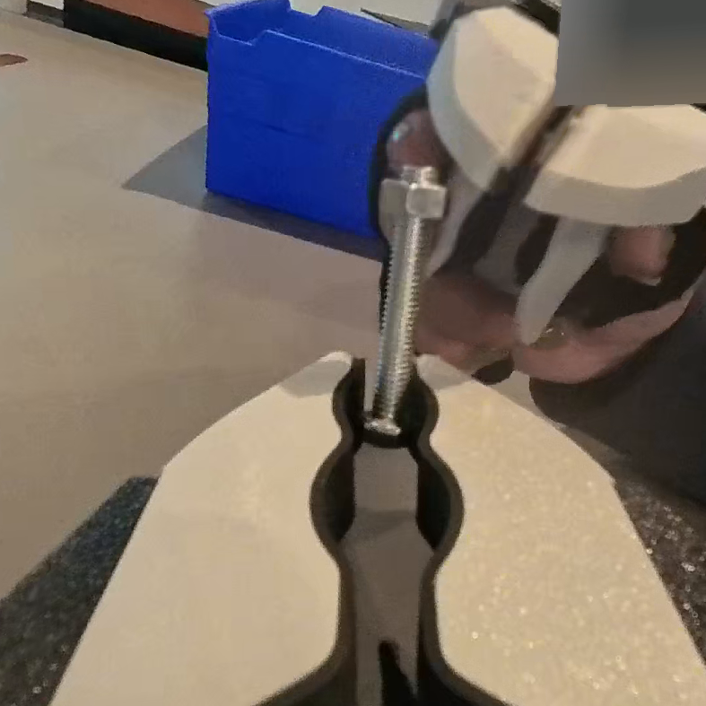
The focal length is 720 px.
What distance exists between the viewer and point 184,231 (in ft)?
1.38

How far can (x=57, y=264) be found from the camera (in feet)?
1.15

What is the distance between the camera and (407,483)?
0.27 meters

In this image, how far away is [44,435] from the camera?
0.24 metres

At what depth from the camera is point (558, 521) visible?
0.284ft

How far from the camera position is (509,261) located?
0.599ft

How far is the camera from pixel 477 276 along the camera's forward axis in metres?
0.20

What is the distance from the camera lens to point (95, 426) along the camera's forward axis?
0.837 feet

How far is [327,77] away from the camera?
42.6 centimetres
